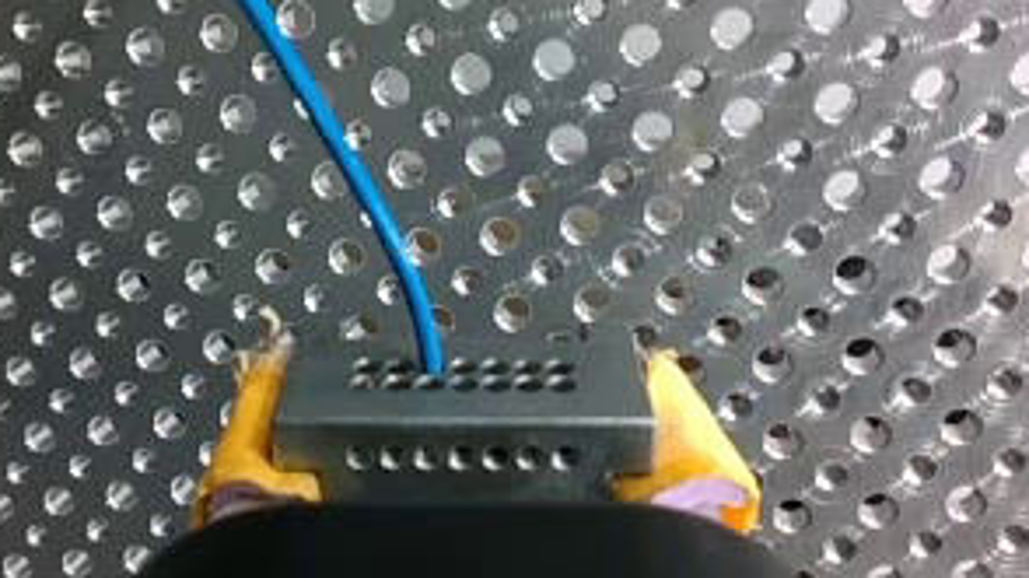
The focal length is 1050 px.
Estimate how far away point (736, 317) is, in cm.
25.3
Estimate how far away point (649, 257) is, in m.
0.253
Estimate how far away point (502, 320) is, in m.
0.265
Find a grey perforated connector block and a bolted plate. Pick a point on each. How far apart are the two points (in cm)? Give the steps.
Grey perforated connector block: at (516, 429), depth: about 11.1 cm
Bolted plate: at (743, 50), depth: about 23.6 cm
Gap in the image plane: about 8.7 cm
Depth gap = 23.6 - 11.1 = 12.5 cm
Total distance = sqrt(gap in the image plane^2 + depth gap^2) = sqrt(8.7^2 + 12.5^2) = 15.2 cm
